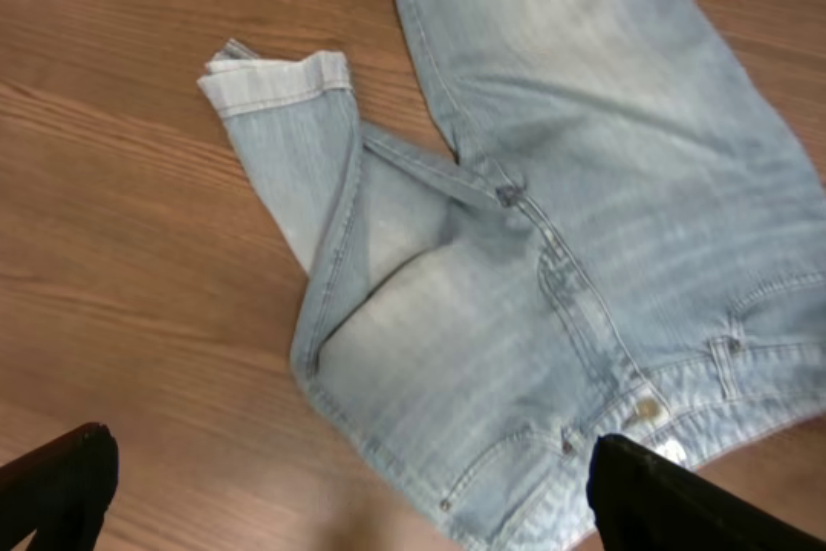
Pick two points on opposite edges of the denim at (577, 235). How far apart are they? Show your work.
Real size ≈ 45.1 cm
Endpoints: (296, 327), (808, 160)
Apparent size = √((808 - 296)² + (327 - 160)²) = 539 px
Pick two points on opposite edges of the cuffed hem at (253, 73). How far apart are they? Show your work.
Real size ≈ 12.6 cm
Endpoints: (199, 84), (343, 55)
Apparent size = √((343 - 199)² + (84 - 55)²) = 147 px
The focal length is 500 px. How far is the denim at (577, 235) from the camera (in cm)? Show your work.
Depth = focal length × real size / apparent size = 500 × 45.1 / 539 = 41.8 cm
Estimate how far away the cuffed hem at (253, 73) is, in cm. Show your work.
Depth = focal length × real size / apparent size = 500 × 12.6 / 147 = 42.9 cm
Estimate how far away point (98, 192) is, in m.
0.453
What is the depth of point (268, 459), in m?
0.432
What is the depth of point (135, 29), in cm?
45.6
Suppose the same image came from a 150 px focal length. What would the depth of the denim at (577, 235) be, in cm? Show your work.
Depth = focal length × real size / apparent size = 150 × 45.1 / 539 = 12.6 cm
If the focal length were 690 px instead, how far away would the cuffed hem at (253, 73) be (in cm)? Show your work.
Depth = focal length × real size / apparent size = 690 × 12.6 / 147 = 59.1 cm
